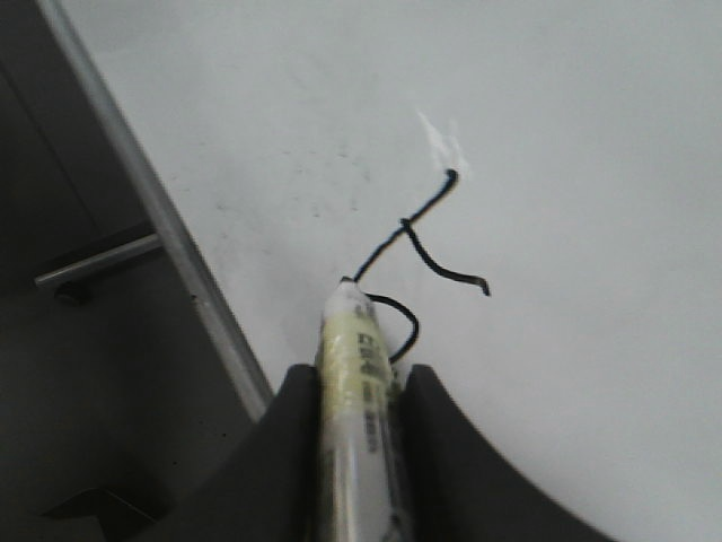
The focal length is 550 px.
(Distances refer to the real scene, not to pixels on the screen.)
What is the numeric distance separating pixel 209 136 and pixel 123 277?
1.064 m

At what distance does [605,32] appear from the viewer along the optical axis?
0.198m

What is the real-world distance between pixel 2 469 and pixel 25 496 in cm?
8.2

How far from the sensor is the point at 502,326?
0.212m

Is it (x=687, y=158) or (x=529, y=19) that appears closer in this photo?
(x=687, y=158)

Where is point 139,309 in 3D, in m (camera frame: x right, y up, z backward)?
(-0.508, -0.114, -1.249)

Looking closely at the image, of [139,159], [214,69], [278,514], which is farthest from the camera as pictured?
[139,159]

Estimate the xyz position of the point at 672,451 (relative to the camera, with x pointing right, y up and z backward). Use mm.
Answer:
(97, -61, -176)

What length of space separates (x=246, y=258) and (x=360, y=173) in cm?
8.4

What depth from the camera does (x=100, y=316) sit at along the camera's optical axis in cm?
126.1

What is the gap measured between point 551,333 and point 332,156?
0.133 m

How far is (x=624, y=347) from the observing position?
0.187 meters

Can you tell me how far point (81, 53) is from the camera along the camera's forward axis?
415 millimetres

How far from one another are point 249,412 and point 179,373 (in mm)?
985

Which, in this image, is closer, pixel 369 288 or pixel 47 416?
pixel 369 288

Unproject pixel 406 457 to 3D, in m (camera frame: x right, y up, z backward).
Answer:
(0.006, -0.030, -0.084)

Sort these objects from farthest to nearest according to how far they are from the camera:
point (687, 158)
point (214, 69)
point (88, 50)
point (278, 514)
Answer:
point (88, 50), point (214, 69), point (687, 158), point (278, 514)

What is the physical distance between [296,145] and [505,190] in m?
0.118

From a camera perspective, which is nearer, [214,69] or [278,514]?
[278,514]

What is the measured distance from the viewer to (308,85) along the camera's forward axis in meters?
0.282

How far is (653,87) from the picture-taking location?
0.616 ft

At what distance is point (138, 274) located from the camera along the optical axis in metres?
1.270

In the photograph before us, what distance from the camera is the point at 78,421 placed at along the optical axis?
119.0cm
